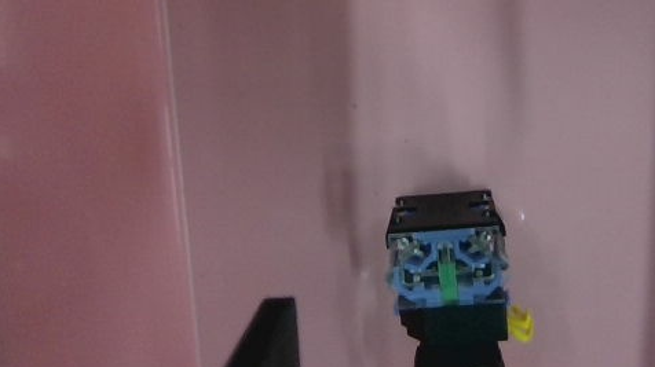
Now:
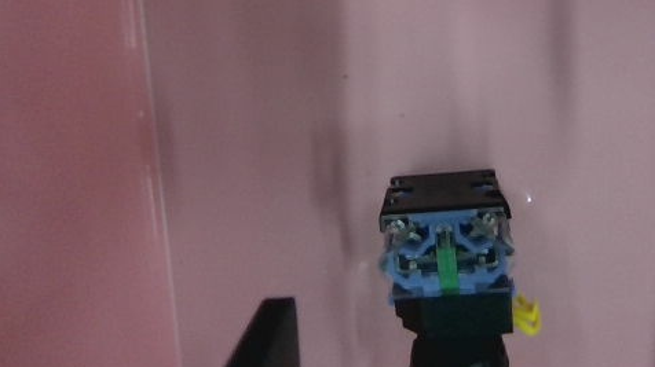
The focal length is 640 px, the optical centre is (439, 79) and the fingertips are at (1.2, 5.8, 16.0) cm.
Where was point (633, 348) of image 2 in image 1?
[619, 354]
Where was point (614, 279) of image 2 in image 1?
[600, 291]
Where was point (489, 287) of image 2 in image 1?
[486, 299]
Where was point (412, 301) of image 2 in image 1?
[415, 312]
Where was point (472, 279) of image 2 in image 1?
[471, 291]
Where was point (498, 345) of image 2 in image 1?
[495, 351]
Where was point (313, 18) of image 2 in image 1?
[325, 55]
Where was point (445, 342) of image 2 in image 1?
[445, 349]
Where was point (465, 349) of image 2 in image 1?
[464, 355]
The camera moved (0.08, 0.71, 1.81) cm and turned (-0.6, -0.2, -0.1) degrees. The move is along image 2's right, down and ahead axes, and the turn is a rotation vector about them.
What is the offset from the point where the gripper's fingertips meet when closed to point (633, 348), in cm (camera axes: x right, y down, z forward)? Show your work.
Match in image 1: (619, 354)
Lens distortion: small
With the camera's turn undone = (619, 354) rotated by (0.6, 0.2, 0.1) degrees = (620, 347)
Disparity in x = 620 - 633 = -13 px
Pixels from centre = 620 - 439 = 181 px
Depth = (focal length * move right - pixels from centre * move ahead) / disparity = (640 * 0.08 - 181 * 1.81) / (-13) = (51.2 - 327.61) / (-13) = -276.41 / (-13) = 21.3 cm
Right of the camera = (x - centre x) * depth / focal length = (633 - 439) * 21.3 / 640 = 6.5 cm
Down from the camera = (y - centre y) * depth / focal length = (348 - 79) * 21.3 / 640 = 9.0 cm
Offset = (right, down, depth) - fingertips = (6.5, 9.0, 21.3) - (1.2, 5.8, 16.0) = (5.3, 3.2, 5.3) cm
If I closed now, would that point be between the fingertips? no
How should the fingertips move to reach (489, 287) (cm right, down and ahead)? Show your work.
Match in image 1: (486, 299)
Lens distortion: small
With the camera's turn undone = (486, 299) rotated by (0.6, 0.2, 0.1) degrees = (488, 292)
Disparity in y = 292 - 287 = 5 px, too small to triangulate
Depth: about 16.8 cm
Right of the camera = (x - centre x) * depth / focal length = (489 - 439) * 16.8 / 640 = 1.3 cm
Down from the camera = (y - centre y) * depth / focal length = (287 - 79) * 16.8 / 640 = 5.5 cm
Offset = (right, down, depth) - fingertips = (1.3, 5.5, 16.8) - (1.2, 5.8, 16.0) = (0.1, -0.3, 0.8) cm
If I closed now, would that point be between the fingertips? maybe
